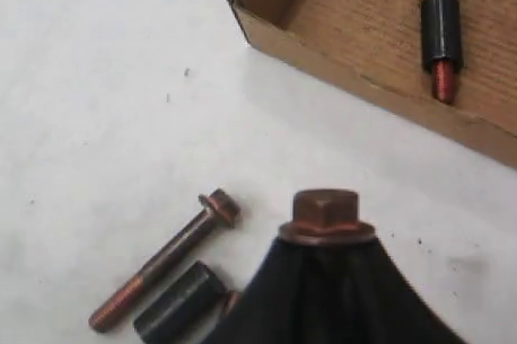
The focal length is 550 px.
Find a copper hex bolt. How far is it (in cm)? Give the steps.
Position in the image: (219, 210)
Edges: (89, 318), (230, 198)
Size in pixels = sqrt((230 - 89)^2 + (318 - 198)^2) = 185 px
Actual size ≈ 7.4 cm
Depth = focal length * actual size / size in pixels = 550 * 7.4 / 185 = 22.0 cm
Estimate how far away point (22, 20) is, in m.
0.292
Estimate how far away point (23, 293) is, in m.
0.238
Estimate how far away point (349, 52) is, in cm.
26.7
